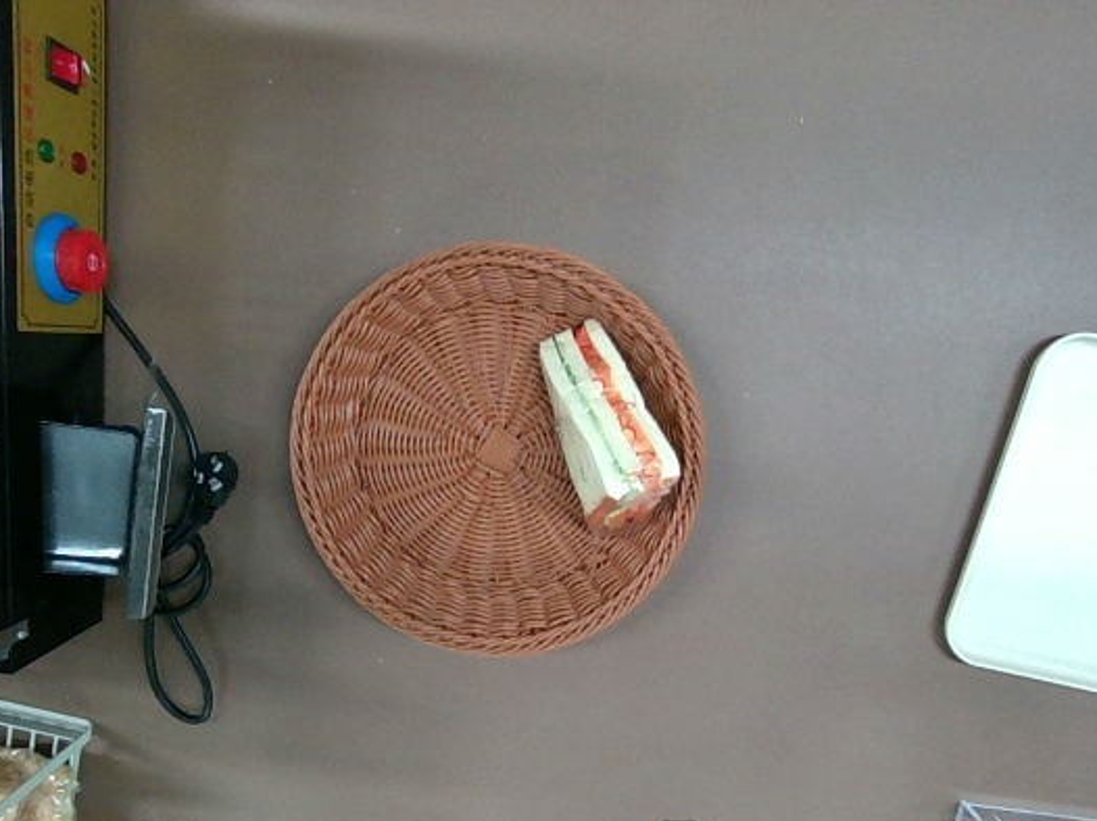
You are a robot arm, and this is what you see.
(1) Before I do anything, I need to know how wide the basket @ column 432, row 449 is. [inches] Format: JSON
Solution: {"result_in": 11.5}
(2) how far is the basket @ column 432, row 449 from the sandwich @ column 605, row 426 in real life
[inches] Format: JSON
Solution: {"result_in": 5.7}
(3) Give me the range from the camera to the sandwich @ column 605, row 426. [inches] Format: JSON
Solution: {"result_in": 20.7}
